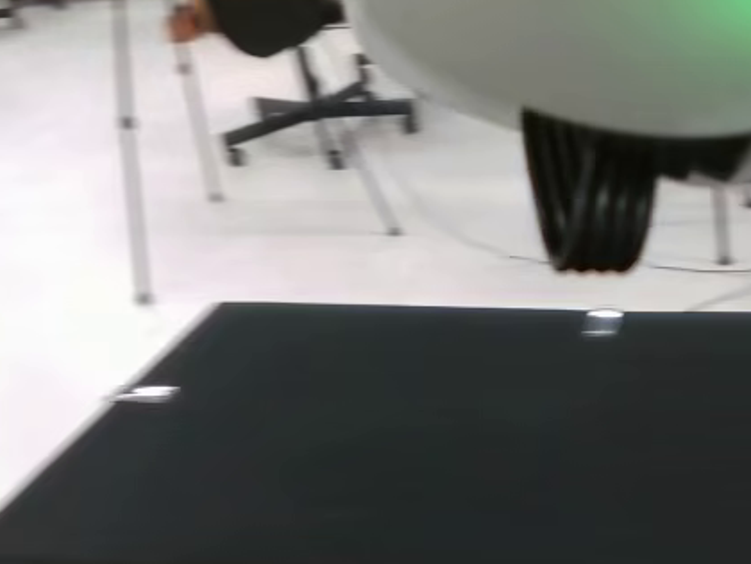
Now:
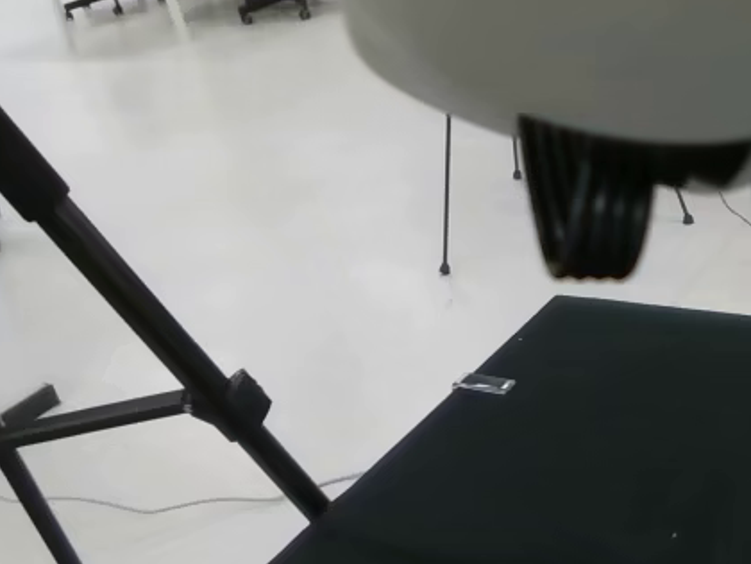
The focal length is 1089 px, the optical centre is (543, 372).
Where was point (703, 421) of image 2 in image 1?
[362, 405]
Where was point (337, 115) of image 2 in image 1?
[12, 145]
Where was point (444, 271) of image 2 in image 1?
[144, 299]
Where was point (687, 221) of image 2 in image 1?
[395, 233]
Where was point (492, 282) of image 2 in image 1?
[196, 307]
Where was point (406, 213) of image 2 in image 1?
[97, 243]
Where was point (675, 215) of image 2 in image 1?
[378, 228]
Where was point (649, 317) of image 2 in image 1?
[314, 314]
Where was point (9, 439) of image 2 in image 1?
out of view
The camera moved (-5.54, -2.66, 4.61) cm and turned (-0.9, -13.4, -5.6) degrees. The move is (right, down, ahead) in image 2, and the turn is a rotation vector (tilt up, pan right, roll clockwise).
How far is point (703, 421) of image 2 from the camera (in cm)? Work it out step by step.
Match in image 1: (362, 405)
Lens distortion: small
Without the rotation = (362, 405) rotated by (0.9, 13.4, 5.6) degrees = (617, 382)
Shift in x = 617 − 703 = -86 px
Pixels from centre = 617 − 543 = 74 px
Depth = (focal length × move right − pixels from centre × move ahead) / shift = (1089 × (-5.54) − 74 × 4.61) / (-86) = (-6033.06 − 341.14) / (-86) = -6374.2 / (-86) = 74.1 cm
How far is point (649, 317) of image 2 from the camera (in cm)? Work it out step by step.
Match in image 1: (314, 314)
Lens distortion: small
Without the rotation = (314, 314) rotated by (0.9, 13.4, 5.6) degrees = (579, 289)
Shift in x = 579 − 649 = -70 px
Pixels from centre = 579 − 543 = 36 px
Depth = (focal length × move right − pixels from centre × move ahead) / shift = (1089 × (-5.54) − 36 × 4.61) / (-70) = (-6033.06 − 165.96) / (-70) = -6199.02 / (-70) = 88.6 cm
